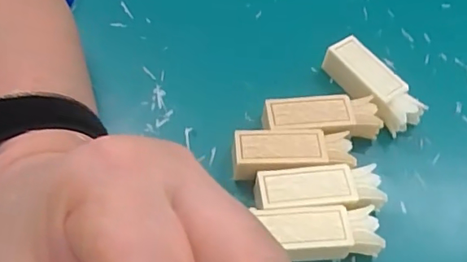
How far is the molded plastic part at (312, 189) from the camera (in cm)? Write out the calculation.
Edge pixels: (254, 192), (385, 193)
Actual span ≈ 6.6 cm
Apparent span = √((385 − 254)² + (193 − 192)²) = 131 px
Focal length ≈ 510 px
Depth = focal length × actual span / apparent span = 510 × 6.6 / 131 = 25.7 cm
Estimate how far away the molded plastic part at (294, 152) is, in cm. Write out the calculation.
Edge pixels: (233, 162), (355, 158)
Actual span ≈ 6.5 cm
Apparent span = √((355 − 233)² + (162 − 158)²) = 122 px
Depth = focal length × actual span / apparent span = 510 × 6.5 / 122 = 27.2 cm
